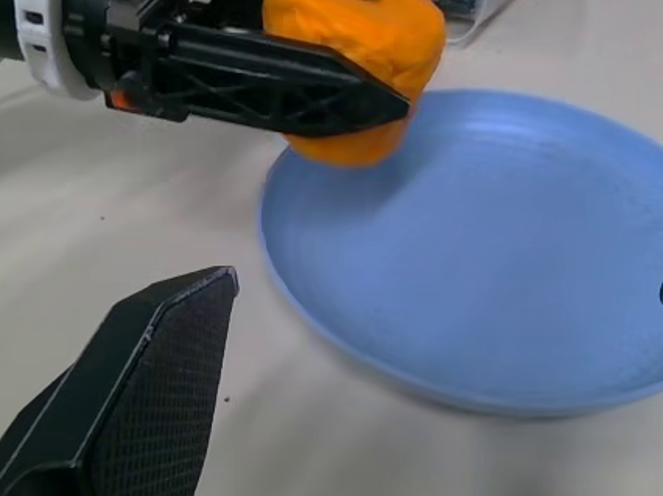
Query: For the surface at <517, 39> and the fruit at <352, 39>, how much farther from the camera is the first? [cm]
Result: roughly 26.2 cm
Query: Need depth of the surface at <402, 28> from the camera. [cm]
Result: roughly 20.0 cm
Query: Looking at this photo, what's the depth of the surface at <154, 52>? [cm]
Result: roughly 18.4 cm
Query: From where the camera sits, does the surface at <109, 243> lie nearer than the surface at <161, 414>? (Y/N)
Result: N
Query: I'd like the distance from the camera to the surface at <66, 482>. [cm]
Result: roughly 5.8 cm
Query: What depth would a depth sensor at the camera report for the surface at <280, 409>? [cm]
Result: roughly 20.2 cm
